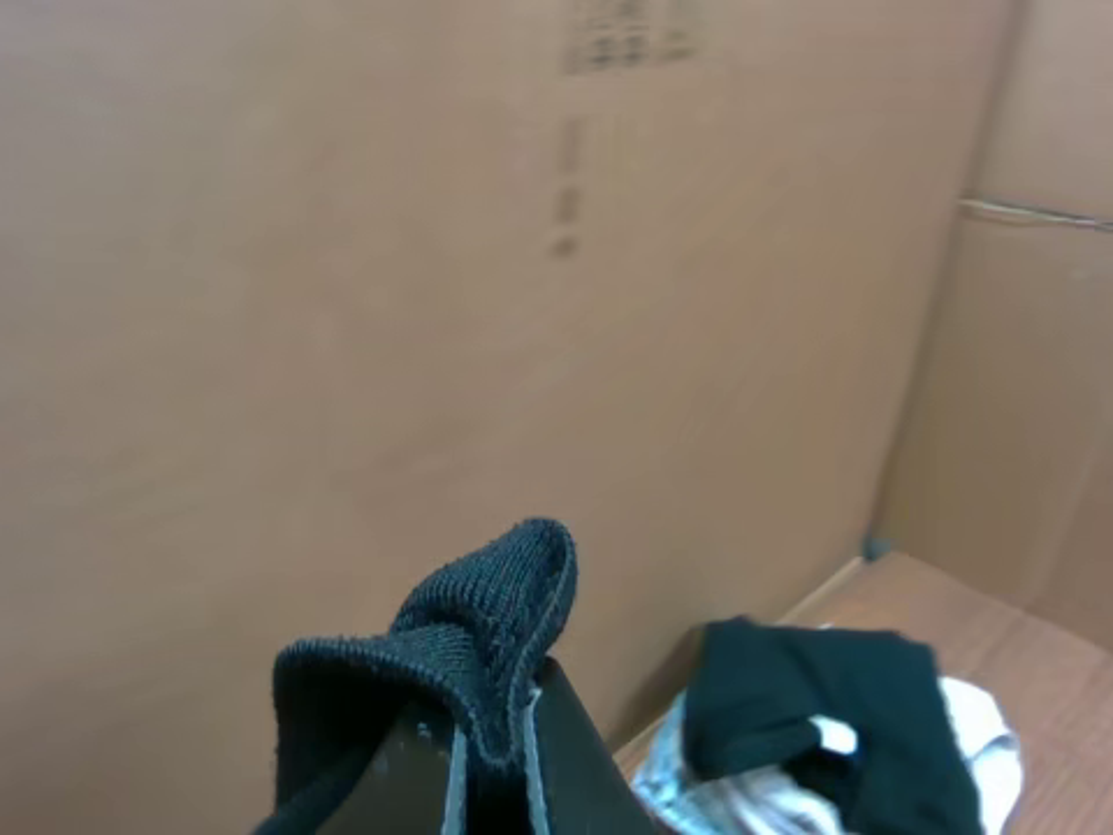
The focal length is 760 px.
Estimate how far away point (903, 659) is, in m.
0.69
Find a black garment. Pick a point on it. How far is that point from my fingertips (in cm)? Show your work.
Where the fingertips would meet: pixel (496, 686), depth ≈ 9.5 cm
Black garment: pixel (782, 676), depth ≈ 67.8 cm
Forward = object depth − fingertip depth = 67.8 − 9.5 = 58.3 cm
Right of the fingertips ≈ 25.3 cm
Down from the fingertips ≈ 19.8 cm
Total distance = √(forward² + right² + down²) = √(58.3² + 25.3² + 19.8²) = 66.6 cm
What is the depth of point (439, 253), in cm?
36.5
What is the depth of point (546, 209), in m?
0.41
